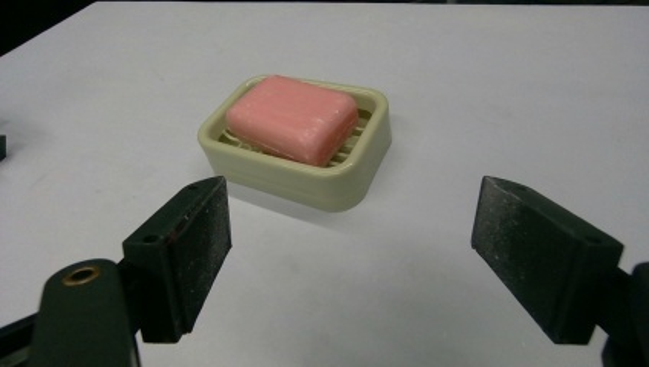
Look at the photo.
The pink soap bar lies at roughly 8.0 inches from the camera.
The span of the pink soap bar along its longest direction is 3.1 inches.
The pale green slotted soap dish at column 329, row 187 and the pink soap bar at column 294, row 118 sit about 1.9 inches from each other.
